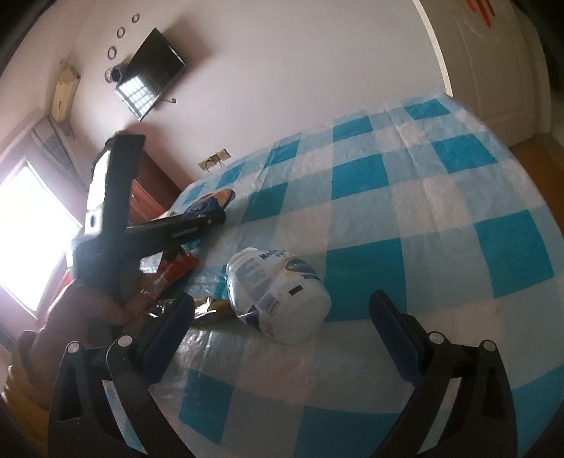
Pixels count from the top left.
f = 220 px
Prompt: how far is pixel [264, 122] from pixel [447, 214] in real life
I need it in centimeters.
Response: 140.4

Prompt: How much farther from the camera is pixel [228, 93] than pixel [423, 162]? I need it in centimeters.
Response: 100.4

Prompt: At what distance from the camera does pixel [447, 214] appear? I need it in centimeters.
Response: 12.2

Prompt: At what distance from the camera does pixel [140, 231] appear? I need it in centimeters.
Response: 13.5

